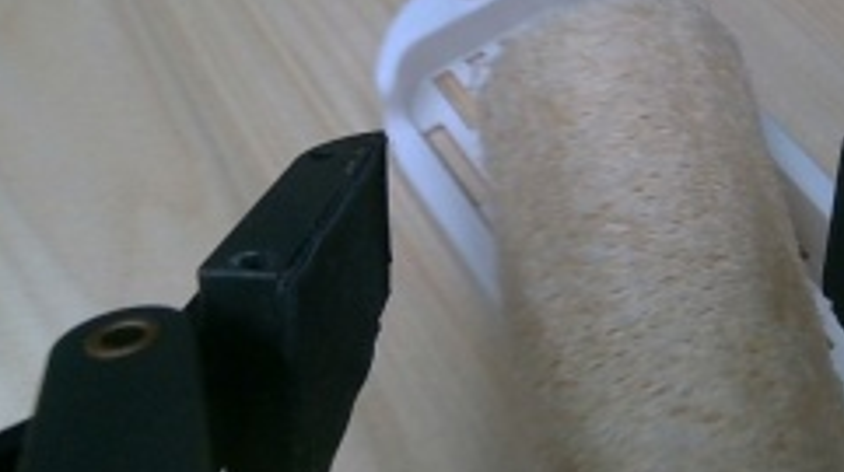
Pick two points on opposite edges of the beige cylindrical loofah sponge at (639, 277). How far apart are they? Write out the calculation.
Real size ≈ 4.2 cm
Endpoints: (509, 311), (794, 238)
Size in the image = √((794 - 509)² + (311 - 238)²) = 294 px
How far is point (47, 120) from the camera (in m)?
0.171
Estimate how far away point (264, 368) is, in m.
0.067
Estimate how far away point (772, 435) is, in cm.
9.2
